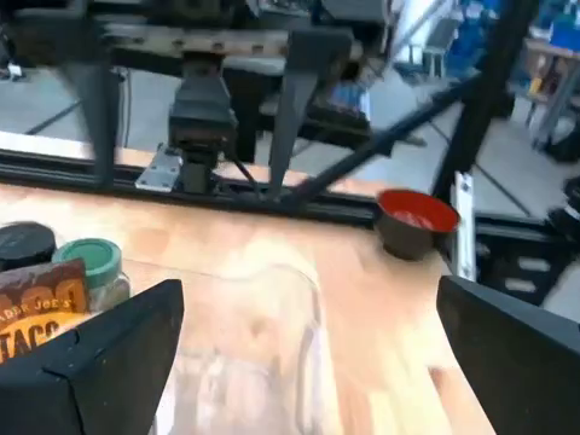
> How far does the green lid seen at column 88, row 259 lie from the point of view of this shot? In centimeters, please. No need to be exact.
Close to 27 centimeters.
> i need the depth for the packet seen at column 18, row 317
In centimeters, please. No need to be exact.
Its depth is about 23 centimeters.
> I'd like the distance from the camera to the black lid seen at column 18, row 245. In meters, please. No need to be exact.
That's 0.26 meters.
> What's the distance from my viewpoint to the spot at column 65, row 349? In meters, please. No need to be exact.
About 0.06 meters.
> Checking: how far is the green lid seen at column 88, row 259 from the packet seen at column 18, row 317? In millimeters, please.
54 millimeters
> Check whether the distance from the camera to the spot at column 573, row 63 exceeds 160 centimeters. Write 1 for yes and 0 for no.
1
